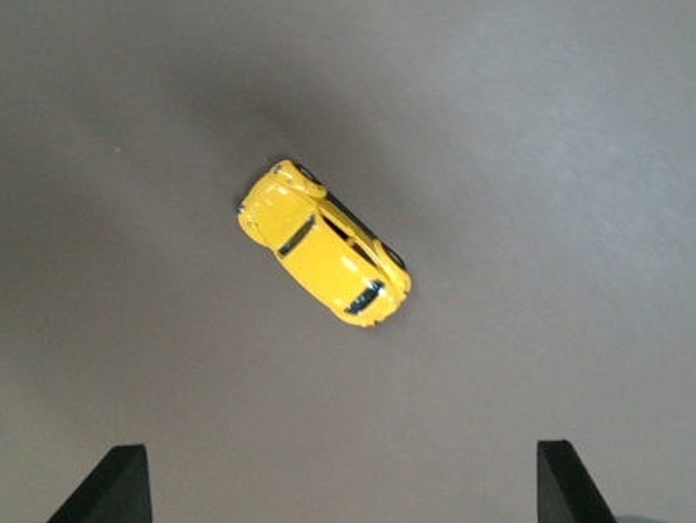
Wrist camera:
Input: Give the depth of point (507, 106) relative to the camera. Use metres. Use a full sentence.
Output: The range from the camera to point (507, 106) is 0.345 m.
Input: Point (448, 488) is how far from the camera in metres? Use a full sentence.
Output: Point (448, 488) appears at a camera distance of 0.403 m.
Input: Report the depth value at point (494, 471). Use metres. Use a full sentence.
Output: Point (494, 471) lies at roughly 0.396 m from the camera.
